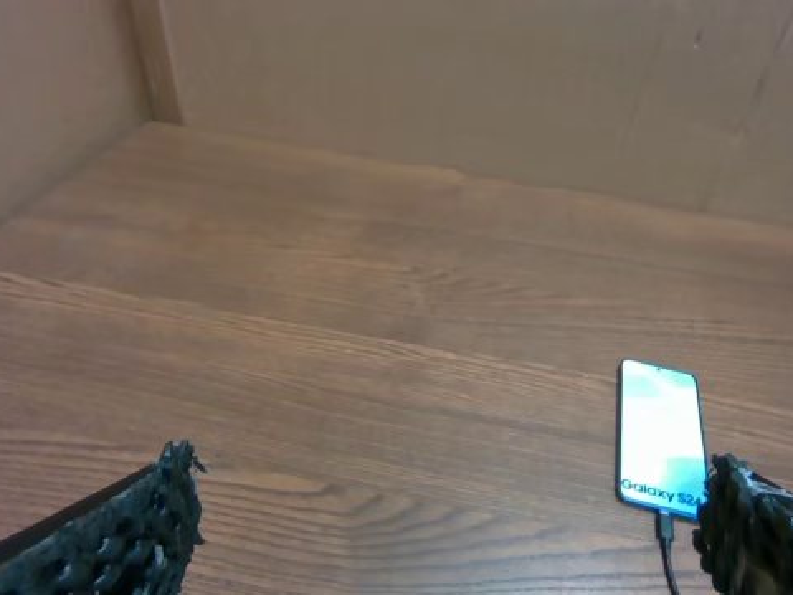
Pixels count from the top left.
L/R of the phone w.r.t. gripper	right
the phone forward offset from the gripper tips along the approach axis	26.9 centimeters
